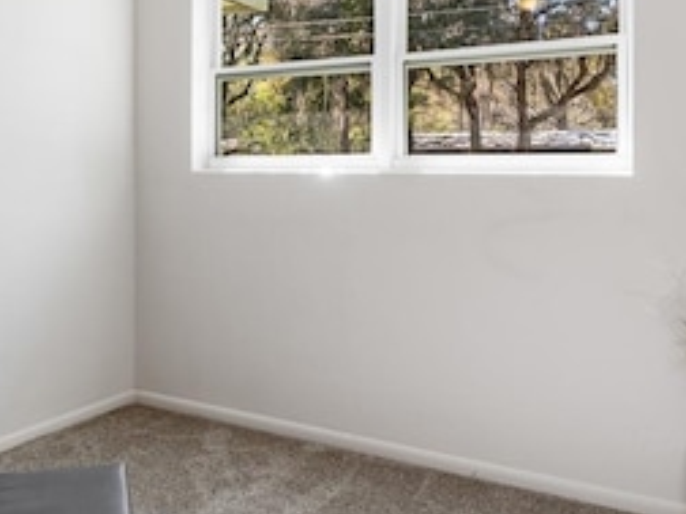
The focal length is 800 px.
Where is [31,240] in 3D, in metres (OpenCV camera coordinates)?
(-1.41, -0.07, 3.43)

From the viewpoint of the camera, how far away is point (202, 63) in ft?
12.7

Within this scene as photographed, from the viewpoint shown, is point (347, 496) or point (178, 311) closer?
point (347, 496)

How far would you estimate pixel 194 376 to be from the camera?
13.0ft

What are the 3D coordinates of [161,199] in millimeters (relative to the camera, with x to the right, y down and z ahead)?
(-930, -294, 3952)

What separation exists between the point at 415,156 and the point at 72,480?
2.09 meters

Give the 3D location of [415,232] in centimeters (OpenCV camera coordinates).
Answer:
(27, -11, 341)

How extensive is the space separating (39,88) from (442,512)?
241cm

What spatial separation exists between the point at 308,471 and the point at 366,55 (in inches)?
71.1

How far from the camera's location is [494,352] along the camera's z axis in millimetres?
3305

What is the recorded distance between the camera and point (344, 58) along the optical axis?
12.0 feet

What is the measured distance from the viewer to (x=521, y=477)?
10.9ft

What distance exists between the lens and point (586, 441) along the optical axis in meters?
3.19

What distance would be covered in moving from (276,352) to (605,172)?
5.23 ft

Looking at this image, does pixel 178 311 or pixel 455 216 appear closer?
pixel 455 216

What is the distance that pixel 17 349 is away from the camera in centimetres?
340

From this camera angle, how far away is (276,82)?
150 inches

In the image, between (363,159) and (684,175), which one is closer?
(684,175)

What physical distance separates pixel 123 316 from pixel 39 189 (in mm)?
870

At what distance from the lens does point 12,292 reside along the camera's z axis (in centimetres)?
335

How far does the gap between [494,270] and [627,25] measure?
3.37 ft
